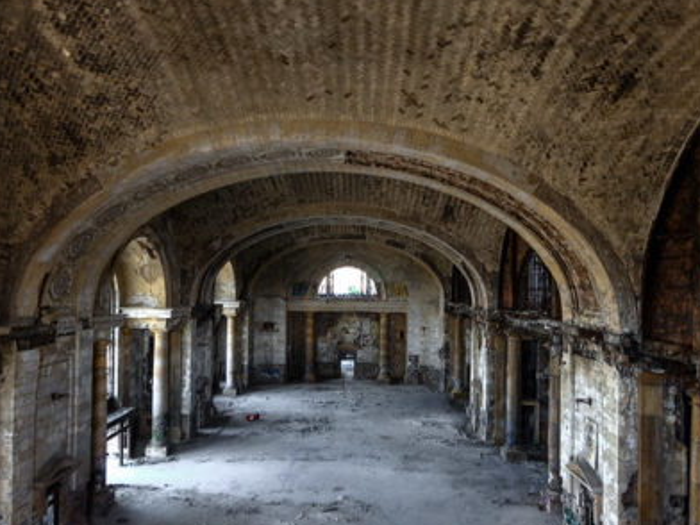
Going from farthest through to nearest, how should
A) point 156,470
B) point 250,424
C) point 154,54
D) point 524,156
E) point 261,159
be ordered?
point 250,424, point 156,470, point 261,159, point 524,156, point 154,54

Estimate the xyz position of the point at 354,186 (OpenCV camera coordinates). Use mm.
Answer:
(118, -1864, 14999)

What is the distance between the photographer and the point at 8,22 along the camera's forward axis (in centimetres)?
573

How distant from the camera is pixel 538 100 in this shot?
700cm

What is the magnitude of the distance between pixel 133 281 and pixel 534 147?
10.7 metres

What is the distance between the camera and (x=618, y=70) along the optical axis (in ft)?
20.3

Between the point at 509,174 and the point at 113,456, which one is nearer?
the point at 509,174

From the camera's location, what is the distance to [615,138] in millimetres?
7304

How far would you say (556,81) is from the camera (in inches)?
259

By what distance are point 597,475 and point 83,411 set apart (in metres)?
8.73

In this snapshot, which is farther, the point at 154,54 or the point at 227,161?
the point at 227,161

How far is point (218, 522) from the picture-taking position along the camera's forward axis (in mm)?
11383

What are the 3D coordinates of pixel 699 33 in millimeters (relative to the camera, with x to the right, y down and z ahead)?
(3179, -2086, 5478)

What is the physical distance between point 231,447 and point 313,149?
1053cm

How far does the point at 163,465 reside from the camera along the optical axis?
592 inches

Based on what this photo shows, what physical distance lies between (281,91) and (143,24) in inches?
78.0

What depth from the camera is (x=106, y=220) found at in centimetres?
967

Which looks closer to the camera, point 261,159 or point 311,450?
point 261,159

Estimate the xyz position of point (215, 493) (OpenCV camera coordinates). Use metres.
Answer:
(-2.87, 4.94, 12.94)

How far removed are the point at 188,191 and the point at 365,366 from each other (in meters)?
19.6

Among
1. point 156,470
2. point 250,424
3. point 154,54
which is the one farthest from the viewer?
point 250,424

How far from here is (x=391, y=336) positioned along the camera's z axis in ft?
90.3

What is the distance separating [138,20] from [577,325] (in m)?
8.11
